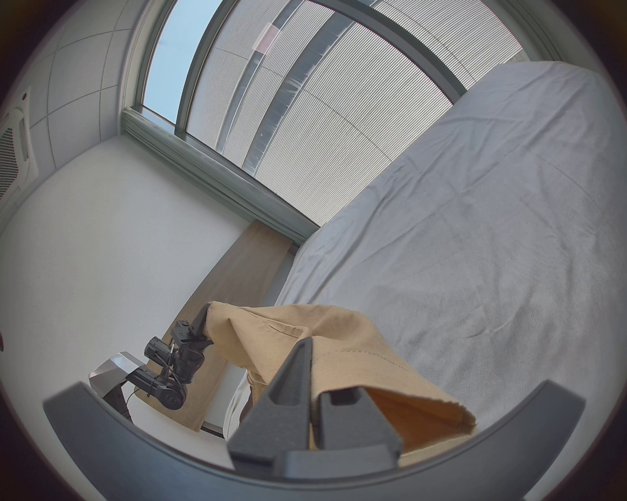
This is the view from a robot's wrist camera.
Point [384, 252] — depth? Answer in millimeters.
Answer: Approximately 460 millimetres.
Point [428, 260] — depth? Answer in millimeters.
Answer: Approximately 310 millimetres.
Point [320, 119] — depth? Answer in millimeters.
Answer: Approximately 931 millimetres.
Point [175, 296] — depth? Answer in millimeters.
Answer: Approximately 846 millimetres.
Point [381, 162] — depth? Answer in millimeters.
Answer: Approximately 1005 millimetres.
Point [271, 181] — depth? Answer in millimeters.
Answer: Approximately 1334 millimetres.
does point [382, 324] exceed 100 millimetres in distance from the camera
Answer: Yep.
